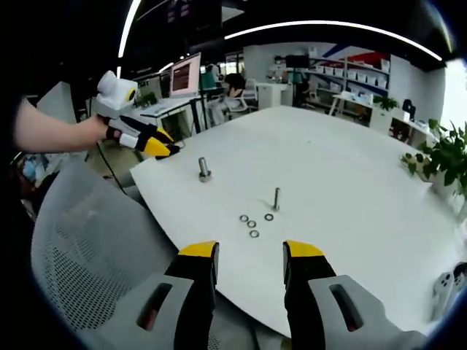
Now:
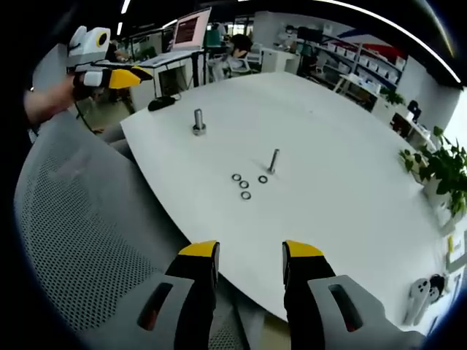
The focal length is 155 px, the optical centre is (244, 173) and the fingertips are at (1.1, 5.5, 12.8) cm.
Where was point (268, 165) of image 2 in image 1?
[272, 203]
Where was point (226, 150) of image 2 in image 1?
[232, 193]
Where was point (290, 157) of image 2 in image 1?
[294, 191]
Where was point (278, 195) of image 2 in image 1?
[285, 229]
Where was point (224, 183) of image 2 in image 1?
[233, 224]
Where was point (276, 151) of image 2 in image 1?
[278, 189]
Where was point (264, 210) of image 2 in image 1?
[272, 245]
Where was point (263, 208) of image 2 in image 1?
[271, 243]
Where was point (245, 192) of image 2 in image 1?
[254, 231]
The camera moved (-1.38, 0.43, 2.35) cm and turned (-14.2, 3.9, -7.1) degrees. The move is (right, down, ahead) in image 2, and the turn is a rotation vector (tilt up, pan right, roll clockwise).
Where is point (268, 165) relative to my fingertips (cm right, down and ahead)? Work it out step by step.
Same point in image 1: (272, 203)
Lens distortion: small
Corrected for the turn = (272, 203) rotated by (14.2, -3.9, 7.1) degrees = (259, 167)
Shift in x = 259 − 268 = -9 px, too small to triangulate
Depth ≈ 33.1 cm
Right of the camera ≈ 5.2 cm
Down from the camera ≈ -1.9 cm
From the fingertips = (right, down, depth) − fingertips = (5.2, -1.9, 33.1) − (1.1, 5.5, 12.8) = (4.1, -7.4, 20.3) cm
Would the fingertips close on that exact spot? no
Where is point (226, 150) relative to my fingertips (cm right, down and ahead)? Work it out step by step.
Same point in image 1: (232, 193)
Lens distortion: small
Corrected for the turn = (232, 193) rotated by (14.2, -3.9, 7.1) degrees = (221, 152)
Shift in x = 221 − 226 = -5 px, too small to triangulate
Depth ≈ 35.1 cm
Right of the camera ≈ -4.1 cm
Down from the camera ≈ -5.4 cm
From the fingertips = (right, down, depth) − fingertips = (-4.1, -5.4, 35.1) − (1.1, 5.5, 12.8) = (-5.2, -10.9, 22.3) cm
Would the fingertips close on that exact spot? no
